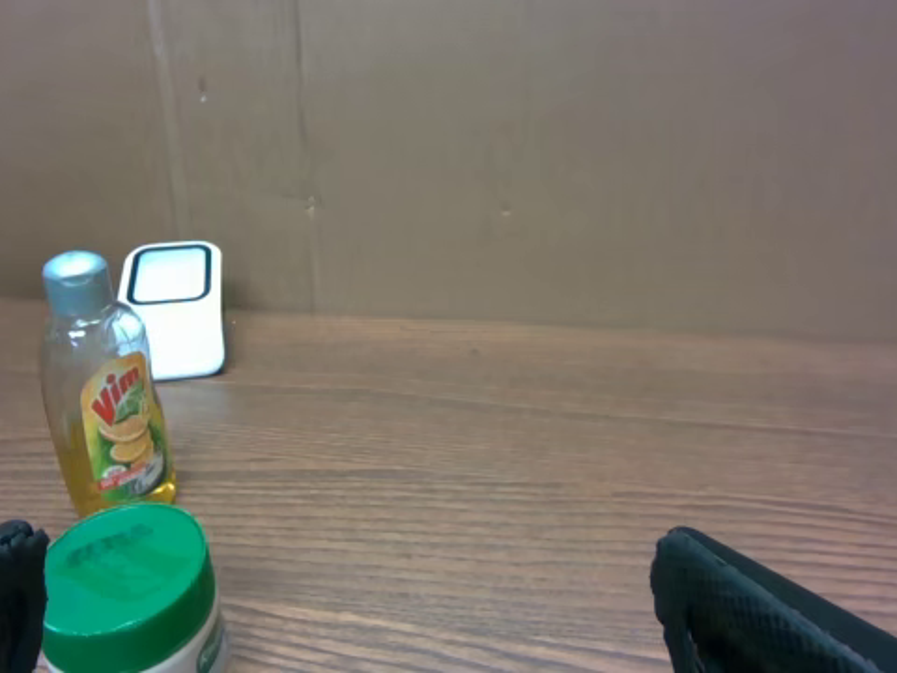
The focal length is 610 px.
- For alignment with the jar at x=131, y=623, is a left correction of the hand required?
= Yep.
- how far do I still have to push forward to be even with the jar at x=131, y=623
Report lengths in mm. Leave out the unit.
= 75
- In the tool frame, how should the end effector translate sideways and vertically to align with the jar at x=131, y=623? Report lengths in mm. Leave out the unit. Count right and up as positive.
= -81, -106
